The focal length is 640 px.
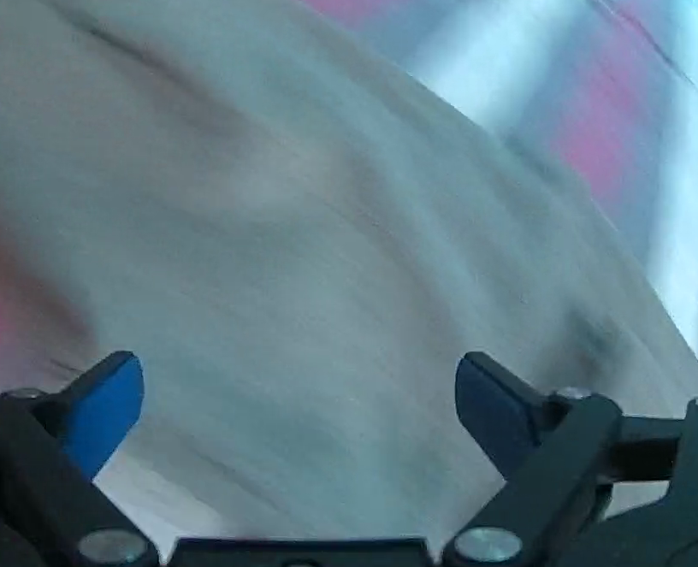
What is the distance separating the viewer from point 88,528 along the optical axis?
0.064 metres

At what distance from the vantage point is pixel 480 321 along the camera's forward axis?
261 millimetres

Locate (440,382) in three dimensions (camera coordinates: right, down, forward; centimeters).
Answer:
(3.5, 3.8, 24.0)

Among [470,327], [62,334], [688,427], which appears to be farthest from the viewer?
[470,327]

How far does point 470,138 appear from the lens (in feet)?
1.014

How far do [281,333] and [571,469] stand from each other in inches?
5.68

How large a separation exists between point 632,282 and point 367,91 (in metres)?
0.181

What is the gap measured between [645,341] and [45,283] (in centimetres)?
29.0

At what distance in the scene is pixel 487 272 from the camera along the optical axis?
27.6 centimetres

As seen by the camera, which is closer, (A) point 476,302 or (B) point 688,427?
(B) point 688,427

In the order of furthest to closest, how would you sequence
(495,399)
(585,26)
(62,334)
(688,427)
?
(585,26), (62,334), (495,399), (688,427)

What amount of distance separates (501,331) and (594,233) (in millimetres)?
103

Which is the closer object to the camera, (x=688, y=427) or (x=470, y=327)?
(x=688, y=427)

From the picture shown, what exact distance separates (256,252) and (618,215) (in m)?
0.253

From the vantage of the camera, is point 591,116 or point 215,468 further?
point 591,116

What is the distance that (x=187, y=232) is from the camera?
0.210m

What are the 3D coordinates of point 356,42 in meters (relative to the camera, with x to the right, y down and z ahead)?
(0.005, -0.125, 0.318)

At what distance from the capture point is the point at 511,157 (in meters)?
0.328

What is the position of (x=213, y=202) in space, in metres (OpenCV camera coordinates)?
(-0.047, -0.028, 0.219)

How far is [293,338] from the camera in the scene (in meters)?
0.216

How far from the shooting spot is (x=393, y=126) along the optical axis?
27.8 cm

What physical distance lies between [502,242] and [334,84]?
0.105 metres

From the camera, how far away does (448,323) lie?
253 millimetres
